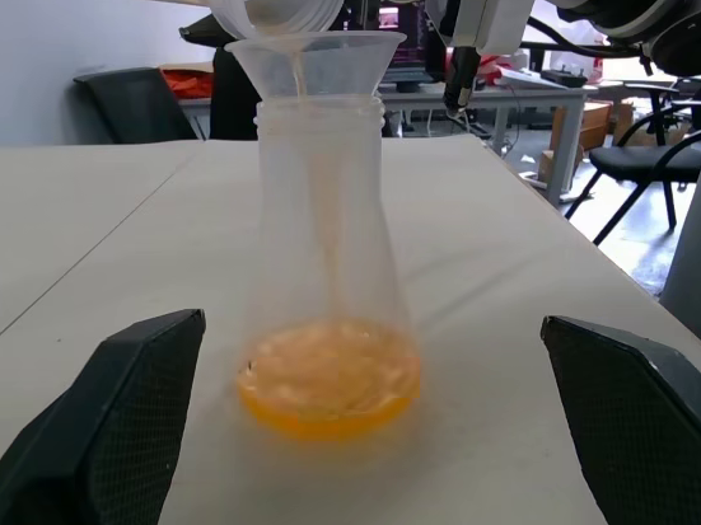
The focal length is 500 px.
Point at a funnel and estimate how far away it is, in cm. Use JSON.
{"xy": [333, 61], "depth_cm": 16.1}
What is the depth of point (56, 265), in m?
0.39
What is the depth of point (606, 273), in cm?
35.4
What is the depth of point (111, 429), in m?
0.06
